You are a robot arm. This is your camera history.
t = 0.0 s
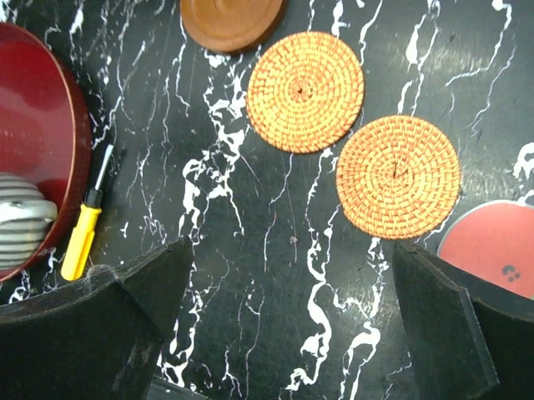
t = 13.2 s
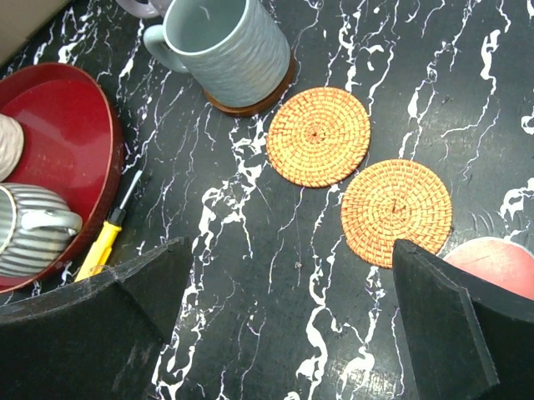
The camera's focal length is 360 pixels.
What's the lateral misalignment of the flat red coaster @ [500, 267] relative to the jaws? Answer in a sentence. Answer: Relative to the jaws, the side-to-side position of the flat red coaster @ [500, 267] is 16.4 centimeters to the right.
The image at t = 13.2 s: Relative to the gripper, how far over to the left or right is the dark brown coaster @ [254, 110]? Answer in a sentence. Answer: The TCP must translate sideways to align with the dark brown coaster @ [254, 110], by 4.7 centimeters to the left.
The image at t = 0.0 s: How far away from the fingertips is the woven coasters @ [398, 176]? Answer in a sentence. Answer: The distance separating the woven coasters @ [398, 176] from the fingertips is 16.4 centimeters.
